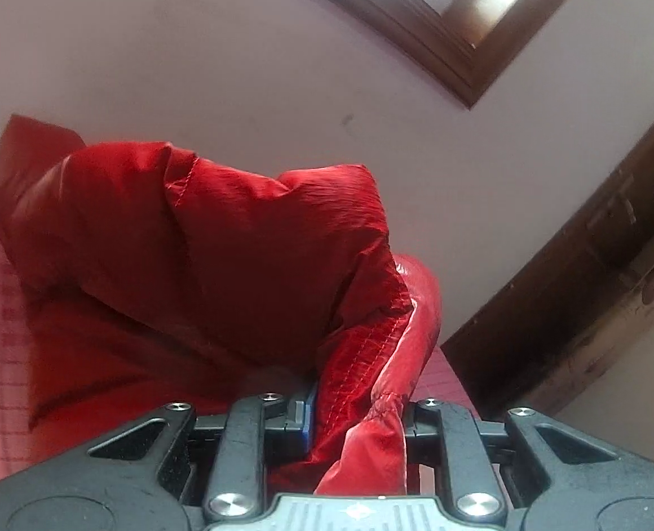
Input: Give the pixel coordinates of a pale wall.
Output: (165, 31)
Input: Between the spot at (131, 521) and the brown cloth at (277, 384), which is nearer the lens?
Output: I can't tell, because I don't see any brown cloth.
